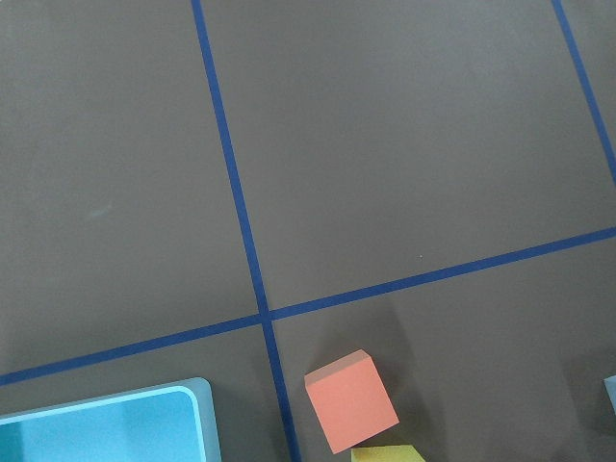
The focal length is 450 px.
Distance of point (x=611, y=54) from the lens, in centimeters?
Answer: The camera is separated from point (x=611, y=54) by 50.5 centimeters.
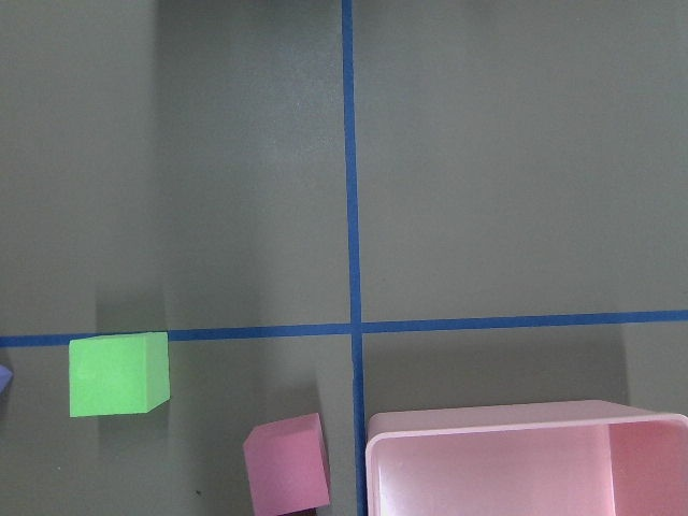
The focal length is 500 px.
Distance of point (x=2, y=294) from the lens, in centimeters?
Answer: The camera is separated from point (x=2, y=294) by 45.4 centimeters.
